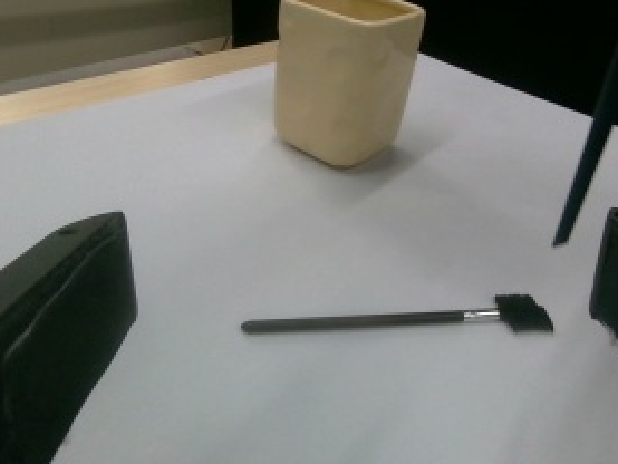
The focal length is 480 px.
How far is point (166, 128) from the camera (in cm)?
38.2
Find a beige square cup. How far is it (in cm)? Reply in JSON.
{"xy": [349, 27], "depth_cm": 29.8}
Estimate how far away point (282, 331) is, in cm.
23.5
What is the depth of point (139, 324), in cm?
22.9
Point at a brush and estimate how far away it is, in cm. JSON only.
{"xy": [516, 311], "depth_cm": 25.8}
